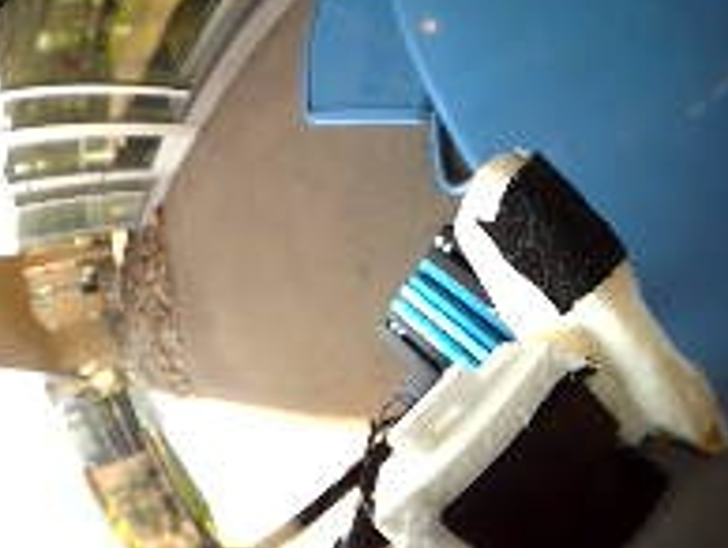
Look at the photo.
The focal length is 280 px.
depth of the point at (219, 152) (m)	2.06
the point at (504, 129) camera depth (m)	0.22
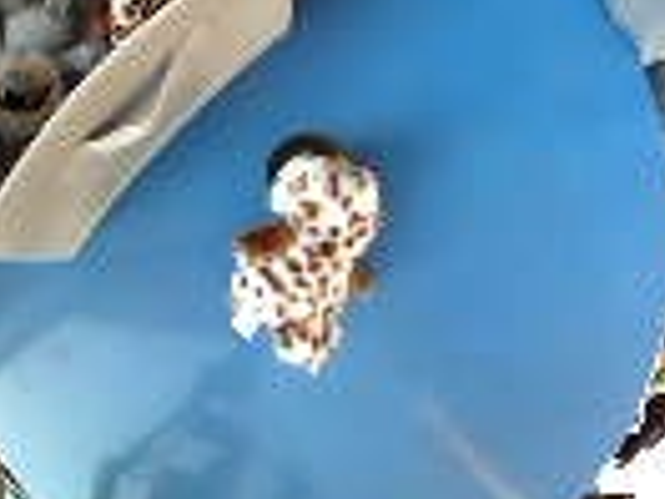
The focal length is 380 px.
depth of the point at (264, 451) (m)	0.38
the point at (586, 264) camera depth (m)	0.40
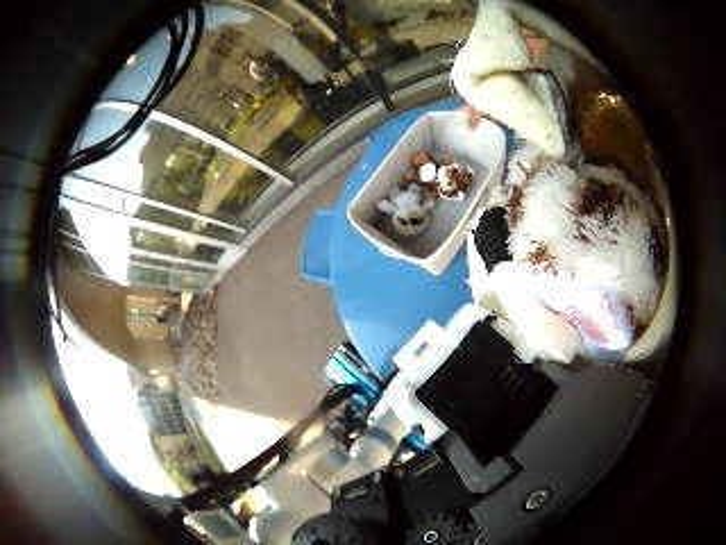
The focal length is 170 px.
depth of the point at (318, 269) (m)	1.06
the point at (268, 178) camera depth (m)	1.68
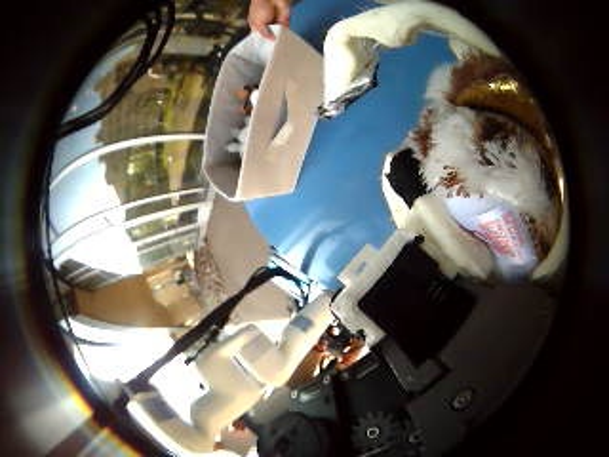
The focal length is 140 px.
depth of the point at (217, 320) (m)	0.28
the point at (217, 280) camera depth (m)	3.97
